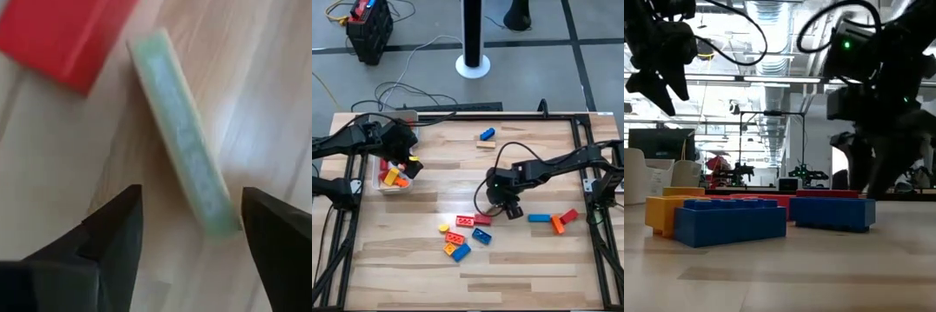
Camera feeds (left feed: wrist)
Input: Test item: indicate whether the red block at pixel (70, 20) is located left or right of the gripper.
Output: left
Input: Up or down in my own frame, to aim at the pale tan bar at pixel (184, 131)?
Output: up
Input: wrist camera vertical offset from the tool axis to the red block at pixel (70, 20)
Give it in centimetres. A rough figure will do.
Output: 6 up
